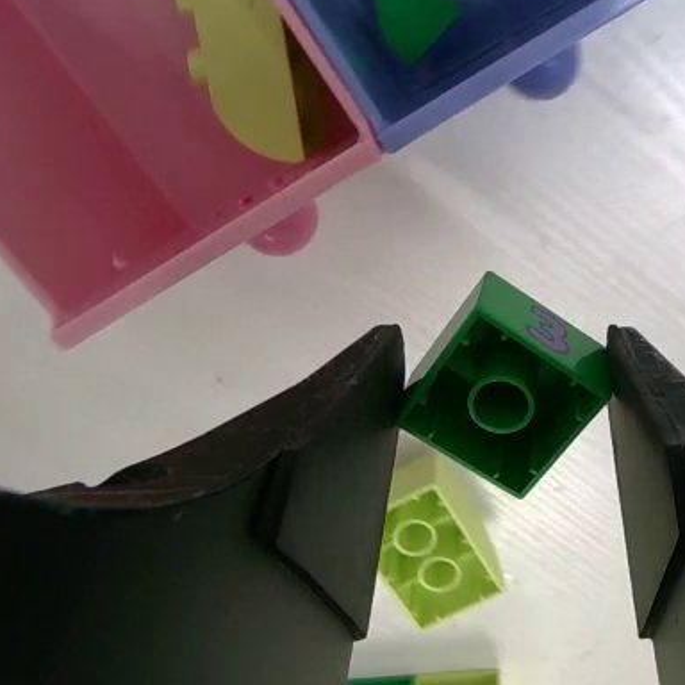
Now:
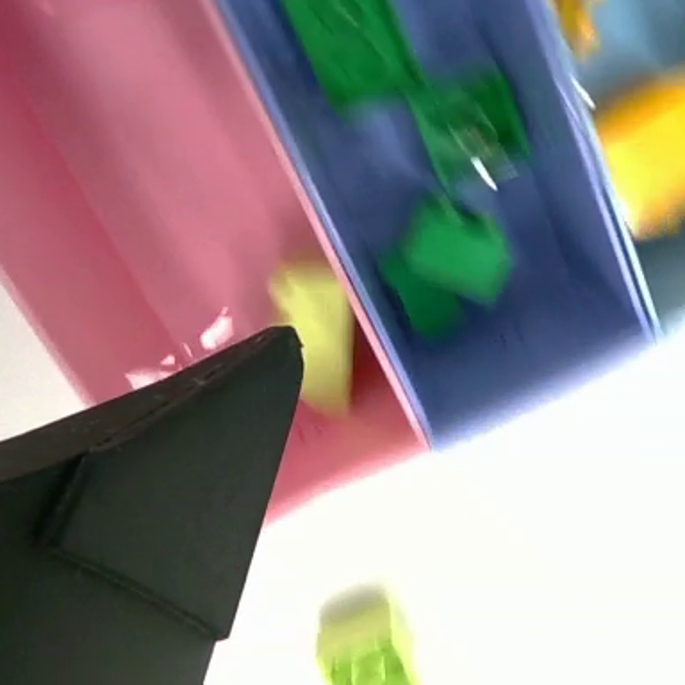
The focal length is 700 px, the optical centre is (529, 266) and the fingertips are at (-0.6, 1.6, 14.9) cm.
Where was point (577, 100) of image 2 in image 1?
out of view
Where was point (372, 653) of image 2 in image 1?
[421, 520]
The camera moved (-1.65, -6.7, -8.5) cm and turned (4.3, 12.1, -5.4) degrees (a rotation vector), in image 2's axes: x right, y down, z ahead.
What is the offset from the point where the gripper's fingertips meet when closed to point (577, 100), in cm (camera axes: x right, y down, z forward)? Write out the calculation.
Match in image 1: out of view, so can't triangulate
Depth ≈ 19.0 cm
Right of the camera = (x - centre x) × depth / focal length = (577 - 529) × 19.0 / 700 = 1.3 cm
Down from the camera = (y - centre y) × depth / focal length = (100 - 266) × 19.0 / 700 = -4.5 cm
Offset = (right, down, depth) - fingertips = (1.3, -4.5, 19.0) - (-0.6, 1.6, 14.9) = (1.9, -6.1, 4.1) cm
Between the fingers? no
